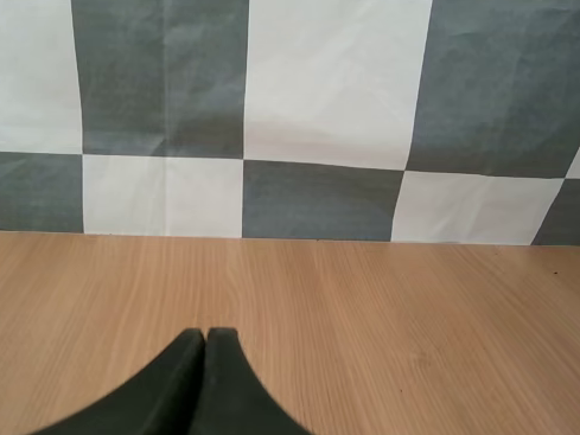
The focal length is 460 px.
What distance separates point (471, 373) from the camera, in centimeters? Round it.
33 centimeters
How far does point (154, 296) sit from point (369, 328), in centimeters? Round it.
17 centimeters
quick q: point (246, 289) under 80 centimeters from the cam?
yes
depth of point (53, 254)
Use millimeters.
406 millimeters
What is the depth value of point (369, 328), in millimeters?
360 millimeters
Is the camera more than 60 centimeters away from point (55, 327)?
no
